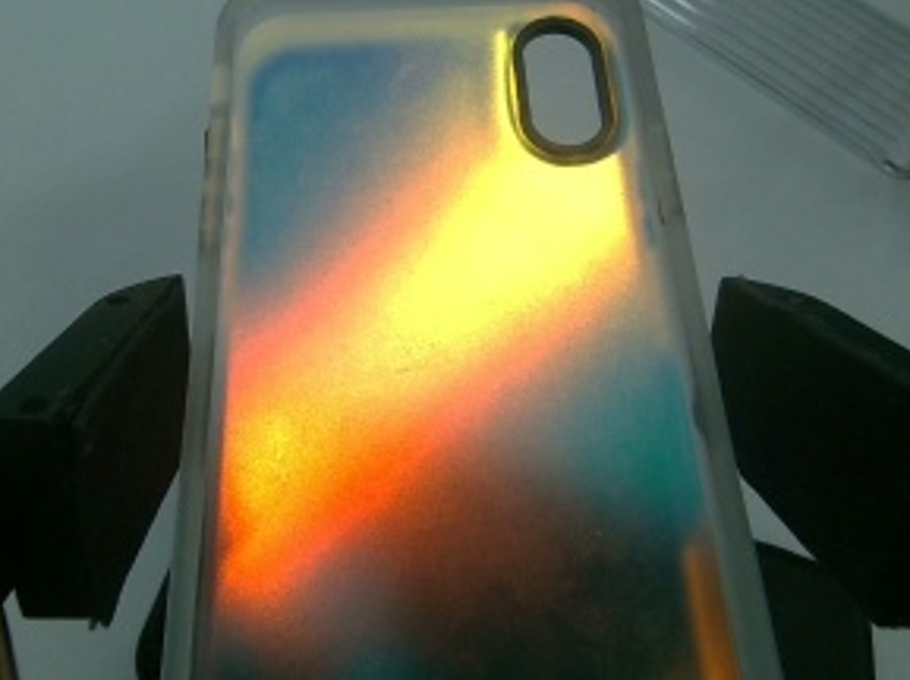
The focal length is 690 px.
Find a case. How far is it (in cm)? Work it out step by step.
Position in the image: (451, 322)
Opposite edges: (196, 324), (703, 324)
Size in the image = 703 − 196 = 507 px
True size ≈ 6.3 cm
Distance from the camera = focal length × true size ÷ size in the image = 690 × 6.3 ÷ 507 = 8.6 cm
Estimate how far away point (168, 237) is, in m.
0.203
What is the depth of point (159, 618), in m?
0.154
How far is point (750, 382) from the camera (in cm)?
8.8
